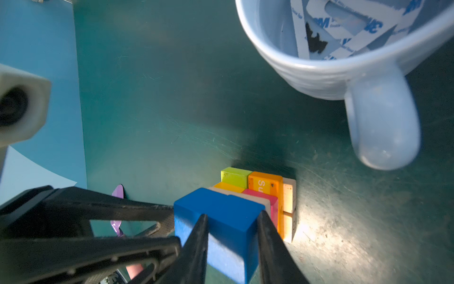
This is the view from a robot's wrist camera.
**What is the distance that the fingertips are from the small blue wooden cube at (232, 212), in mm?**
6

